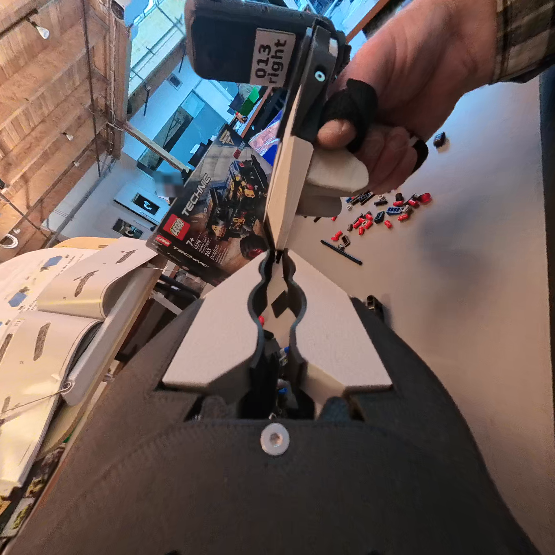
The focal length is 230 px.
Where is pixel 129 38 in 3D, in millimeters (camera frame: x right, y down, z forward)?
(-2559, -4153, 4037)

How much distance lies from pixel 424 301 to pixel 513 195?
0.104 m

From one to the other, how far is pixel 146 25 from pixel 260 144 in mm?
7039

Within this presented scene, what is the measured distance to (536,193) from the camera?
0.558ft

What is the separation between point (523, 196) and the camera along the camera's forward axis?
0.573ft

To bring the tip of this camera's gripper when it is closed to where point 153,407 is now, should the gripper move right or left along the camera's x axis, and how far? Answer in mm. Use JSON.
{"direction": "left", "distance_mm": 31}

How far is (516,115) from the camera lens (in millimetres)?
212

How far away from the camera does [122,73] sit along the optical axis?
464.2 centimetres

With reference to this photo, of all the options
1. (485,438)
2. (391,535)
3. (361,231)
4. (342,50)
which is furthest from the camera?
(361,231)

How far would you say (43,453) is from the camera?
25.2 cm

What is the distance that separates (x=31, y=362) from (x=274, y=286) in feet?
1.073

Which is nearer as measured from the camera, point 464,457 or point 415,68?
point 464,457

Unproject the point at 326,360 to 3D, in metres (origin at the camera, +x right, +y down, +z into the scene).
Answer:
(0.015, 0.025, 0.070)

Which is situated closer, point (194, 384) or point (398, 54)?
point (194, 384)

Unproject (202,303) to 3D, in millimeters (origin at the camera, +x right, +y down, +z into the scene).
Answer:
(-30, 10, 92)

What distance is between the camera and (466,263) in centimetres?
18.2

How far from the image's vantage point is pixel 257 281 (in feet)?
0.342

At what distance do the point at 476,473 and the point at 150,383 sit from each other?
0.078m

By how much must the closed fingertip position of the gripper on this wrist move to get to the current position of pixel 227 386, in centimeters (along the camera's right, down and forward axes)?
(-1.4, 4.6, -8.6)

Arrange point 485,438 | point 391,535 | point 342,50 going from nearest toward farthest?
point 391,535, point 485,438, point 342,50

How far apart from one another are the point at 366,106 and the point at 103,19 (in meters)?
6.406

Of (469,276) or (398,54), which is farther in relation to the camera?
(469,276)

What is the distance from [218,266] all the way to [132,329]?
121.7cm

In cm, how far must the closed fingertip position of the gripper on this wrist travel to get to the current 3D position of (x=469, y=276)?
14.8

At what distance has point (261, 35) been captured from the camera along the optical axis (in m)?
0.167

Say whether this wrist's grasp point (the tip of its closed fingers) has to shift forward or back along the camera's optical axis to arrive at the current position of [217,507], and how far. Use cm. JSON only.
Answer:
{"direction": "back", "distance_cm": 11.1}

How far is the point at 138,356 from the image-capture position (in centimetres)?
7.1
